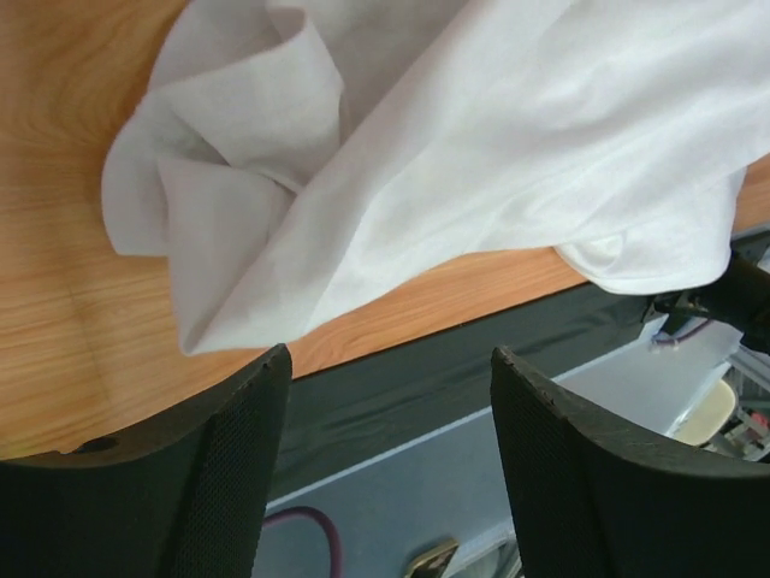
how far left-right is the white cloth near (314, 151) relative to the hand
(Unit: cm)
3 cm left
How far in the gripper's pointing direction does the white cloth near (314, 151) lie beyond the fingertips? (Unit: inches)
4 in
